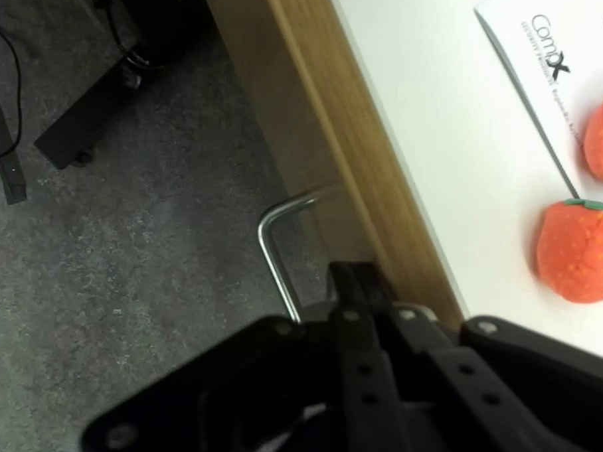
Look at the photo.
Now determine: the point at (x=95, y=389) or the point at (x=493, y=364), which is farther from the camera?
the point at (x=95, y=389)
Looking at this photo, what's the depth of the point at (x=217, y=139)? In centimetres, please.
96.1cm
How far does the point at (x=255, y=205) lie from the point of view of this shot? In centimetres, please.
97.1cm
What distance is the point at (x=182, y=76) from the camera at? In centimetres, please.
94.9cm
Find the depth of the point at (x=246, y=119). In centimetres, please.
96.5cm
